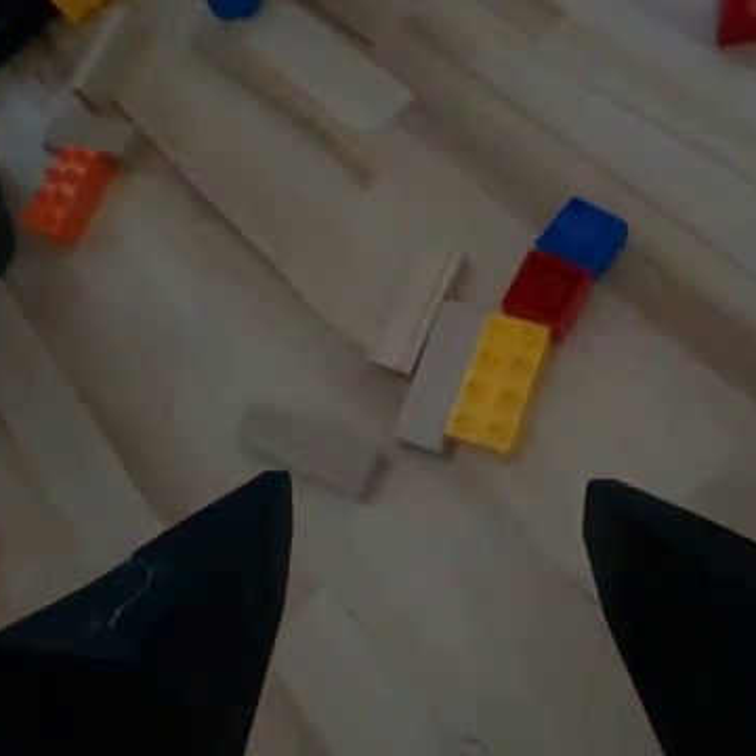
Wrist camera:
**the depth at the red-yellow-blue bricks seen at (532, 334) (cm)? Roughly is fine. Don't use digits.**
Thirty-two centimetres

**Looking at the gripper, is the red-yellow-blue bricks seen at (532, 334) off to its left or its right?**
Right

